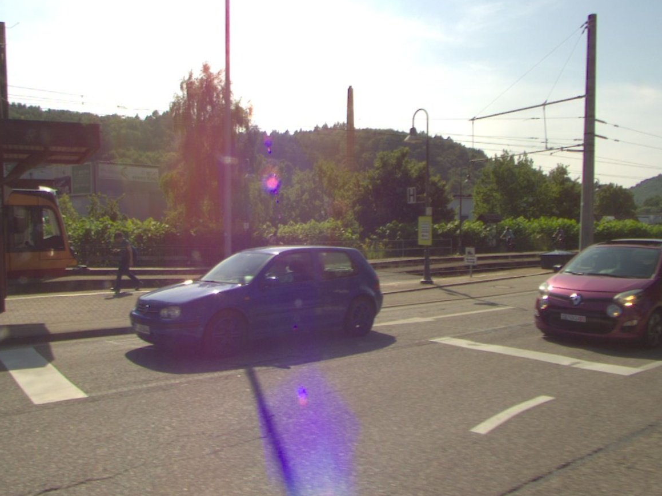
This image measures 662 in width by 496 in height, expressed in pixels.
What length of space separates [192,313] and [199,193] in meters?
29.1

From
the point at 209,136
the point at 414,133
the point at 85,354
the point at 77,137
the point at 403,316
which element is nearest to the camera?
the point at 85,354

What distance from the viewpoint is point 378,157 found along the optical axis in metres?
41.1

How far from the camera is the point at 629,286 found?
8.37 metres

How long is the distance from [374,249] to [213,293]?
2910cm

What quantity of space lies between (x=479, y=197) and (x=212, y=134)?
4076cm

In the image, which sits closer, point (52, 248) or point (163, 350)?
point (163, 350)

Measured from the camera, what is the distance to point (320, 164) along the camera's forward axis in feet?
183

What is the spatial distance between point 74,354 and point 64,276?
1235 centimetres

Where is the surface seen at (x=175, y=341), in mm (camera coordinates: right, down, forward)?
(-1985, 1136, 6976)

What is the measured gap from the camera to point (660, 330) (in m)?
8.36

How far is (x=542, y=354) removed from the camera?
7.83 metres

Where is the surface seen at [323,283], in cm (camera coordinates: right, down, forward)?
(-14, 52, 846)

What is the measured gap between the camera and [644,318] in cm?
808

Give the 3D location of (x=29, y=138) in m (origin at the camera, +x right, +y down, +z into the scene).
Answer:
(-5.45, -1.90, 9.69)

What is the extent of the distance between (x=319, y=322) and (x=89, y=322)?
4.51m

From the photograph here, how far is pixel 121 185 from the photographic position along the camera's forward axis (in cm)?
5981

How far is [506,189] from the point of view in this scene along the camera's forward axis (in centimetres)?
6453

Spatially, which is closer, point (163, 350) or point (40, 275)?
point (163, 350)

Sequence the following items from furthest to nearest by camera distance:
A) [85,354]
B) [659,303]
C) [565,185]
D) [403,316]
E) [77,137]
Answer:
[565,185]
[403,316]
[77,137]
[659,303]
[85,354]

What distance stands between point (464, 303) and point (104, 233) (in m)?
18.3

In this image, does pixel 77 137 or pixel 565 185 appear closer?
pixel 77 137

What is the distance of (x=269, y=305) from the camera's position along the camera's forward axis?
7770 mm
